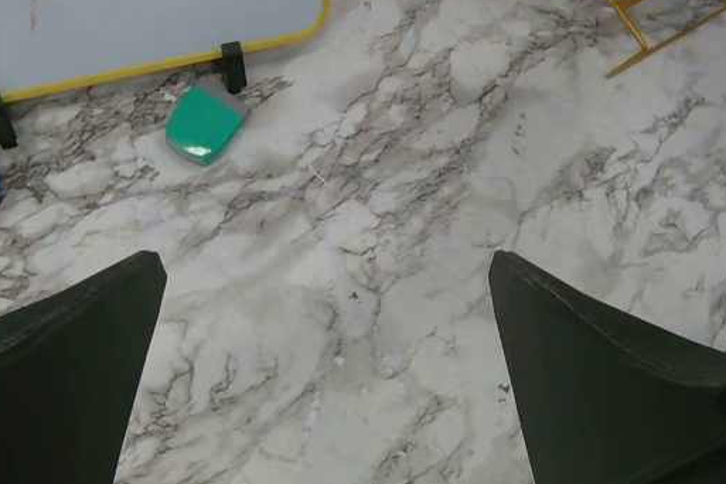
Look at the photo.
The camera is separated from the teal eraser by 38.2 centimetres.
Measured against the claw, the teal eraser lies left.
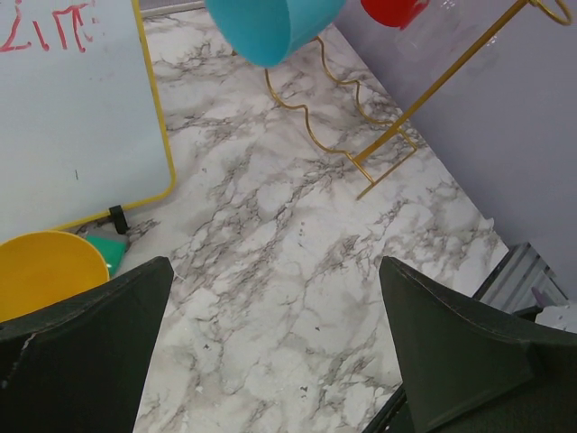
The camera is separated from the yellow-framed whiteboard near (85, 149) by 36.9 centimetres.
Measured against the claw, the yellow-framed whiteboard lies left.
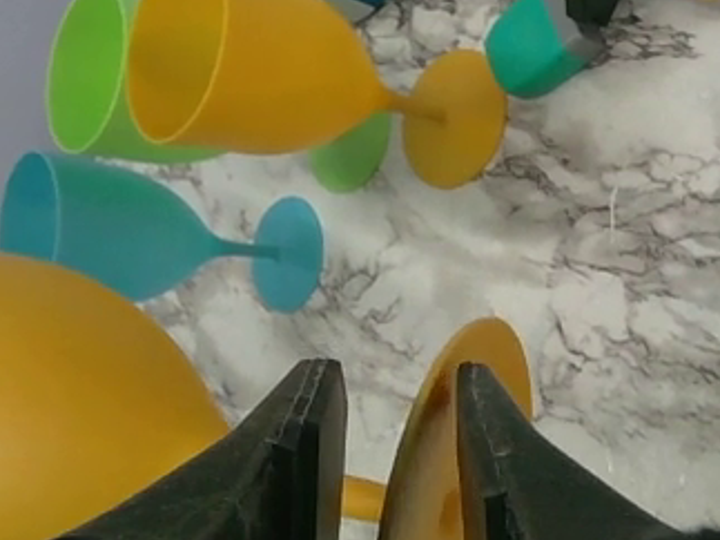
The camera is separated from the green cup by 43.4 centimetres.
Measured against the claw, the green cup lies left.
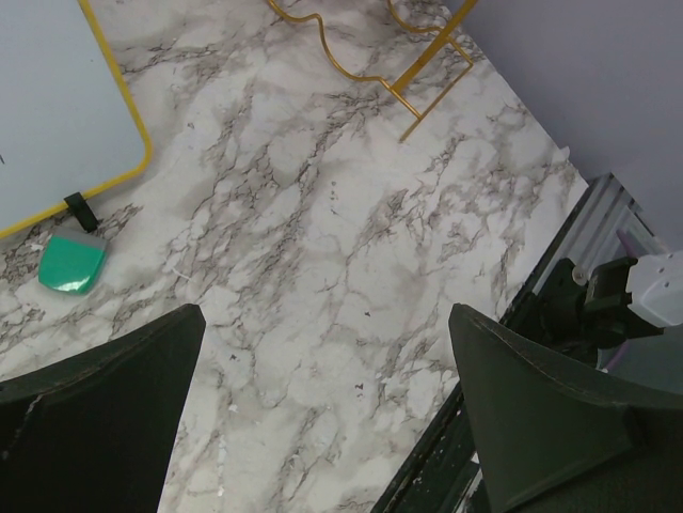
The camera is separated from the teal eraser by 34.8 centimetres.
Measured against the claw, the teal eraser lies left.
